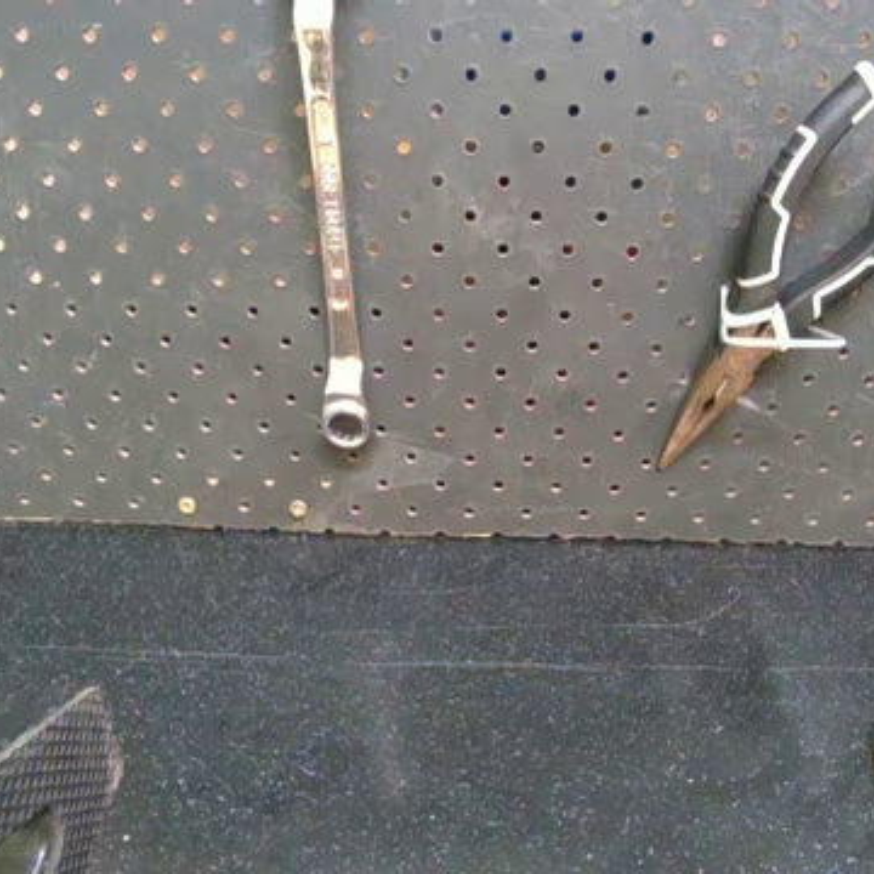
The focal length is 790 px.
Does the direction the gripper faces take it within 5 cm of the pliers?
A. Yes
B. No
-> B
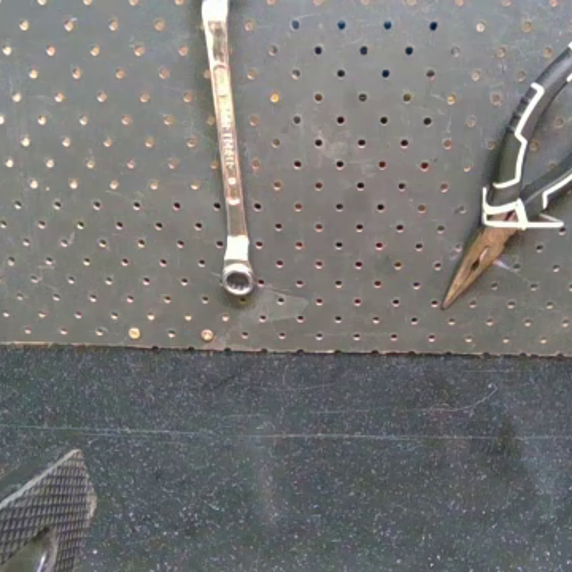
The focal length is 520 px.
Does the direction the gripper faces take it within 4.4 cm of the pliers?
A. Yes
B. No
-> B
